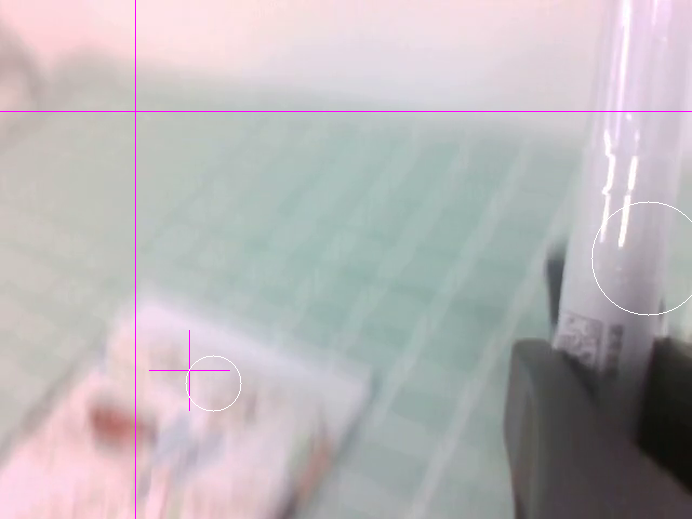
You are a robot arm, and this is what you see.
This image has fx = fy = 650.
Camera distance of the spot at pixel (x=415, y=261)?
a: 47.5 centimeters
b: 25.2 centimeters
a
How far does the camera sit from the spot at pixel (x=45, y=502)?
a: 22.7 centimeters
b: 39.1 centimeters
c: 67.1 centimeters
b
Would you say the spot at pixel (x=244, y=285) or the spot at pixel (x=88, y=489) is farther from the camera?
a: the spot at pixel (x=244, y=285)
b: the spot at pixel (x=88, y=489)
a
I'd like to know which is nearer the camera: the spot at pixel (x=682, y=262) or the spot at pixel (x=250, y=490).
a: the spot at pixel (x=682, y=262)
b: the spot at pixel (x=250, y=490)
b
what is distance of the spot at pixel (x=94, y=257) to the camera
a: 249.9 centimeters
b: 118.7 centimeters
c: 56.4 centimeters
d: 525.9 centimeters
c
